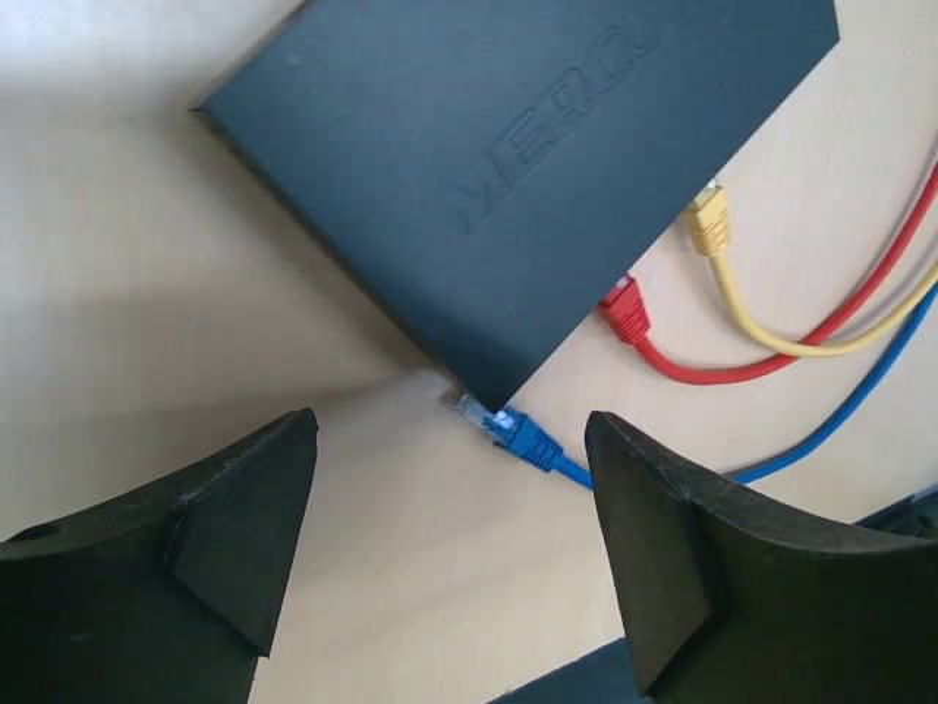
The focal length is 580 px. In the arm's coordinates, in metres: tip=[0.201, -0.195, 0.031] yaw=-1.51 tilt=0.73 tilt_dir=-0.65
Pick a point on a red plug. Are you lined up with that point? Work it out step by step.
Red plug: at (623, 311)
Spot straight below the gripper: (412, 391)
Offset right in the picture ≈ 0.070 m
Offset up in the picture ≈ 0.017 m
Picture right, in the arm's axes = (cos(yaw), sin(yaw)) = (cos(-1.51), sin(-1.51)) = (0.061, -0.998)
Picture up, in the arm's axes = (-sin(yaw), cos(yaw)) = (0.998, 0.061)
Move = offset right · picture right + offset up · picture up = 0.070 · (0.061, -0.998) + 0.017 · (0.998, 0.061) = (0.021, -0.069) m
Goal = tip + move = (0.201, -0.195) + (0.021, -0.069) = (0.222, -0.264) m
Distance to move = √(0.021² + (-0.069)²) = 0.072 m
Lined up (within 0.02 m)? 0.072 ≥ 0.02, so no
